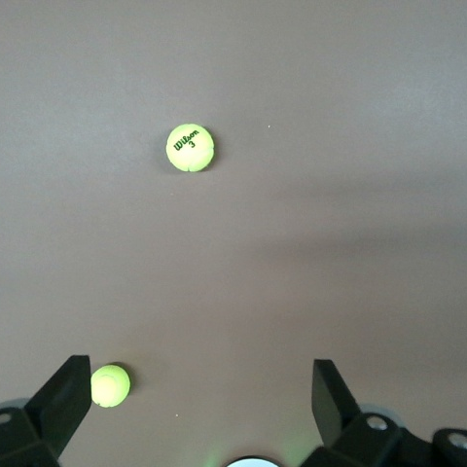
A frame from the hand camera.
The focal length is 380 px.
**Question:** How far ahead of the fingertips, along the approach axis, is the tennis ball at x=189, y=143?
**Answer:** about 375 millimeters

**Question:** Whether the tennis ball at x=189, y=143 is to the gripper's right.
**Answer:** no

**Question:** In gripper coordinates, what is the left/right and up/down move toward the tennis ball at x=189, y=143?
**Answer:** left: 41 millimeters, then up: 161 millimeters

